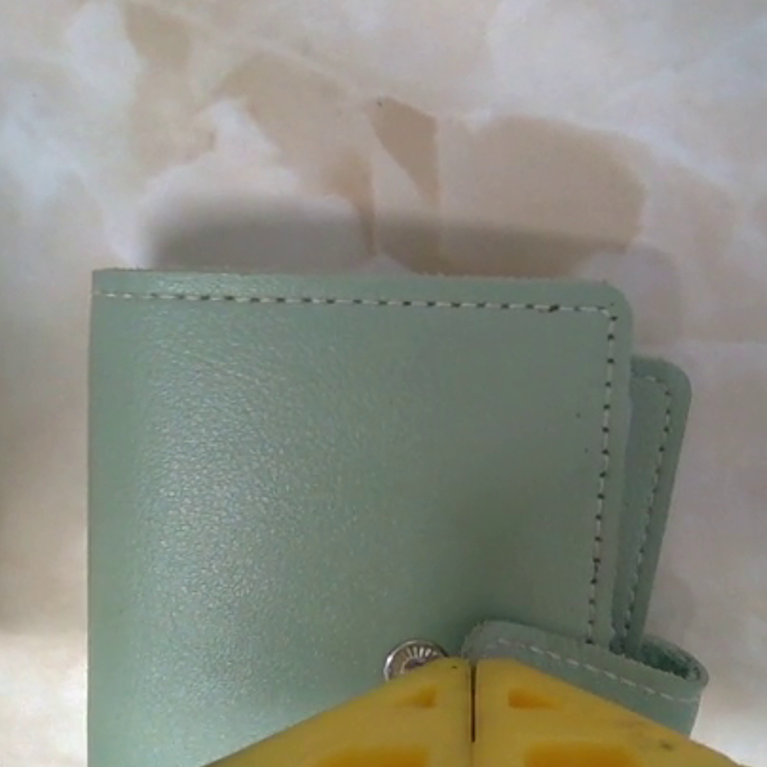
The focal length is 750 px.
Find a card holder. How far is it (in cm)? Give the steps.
Position in the image: (350, 466)
Edges: (90, 565), (654, 565)
Apparent size = 654 - 90 = 564 px
True size ≈ 7.7 cm
Distance = focal length * true size / apparent size = 750 * 7.7 / 564 = 10.2 cm
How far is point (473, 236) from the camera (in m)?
0.106
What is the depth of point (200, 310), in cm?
9.1
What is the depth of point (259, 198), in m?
0.106
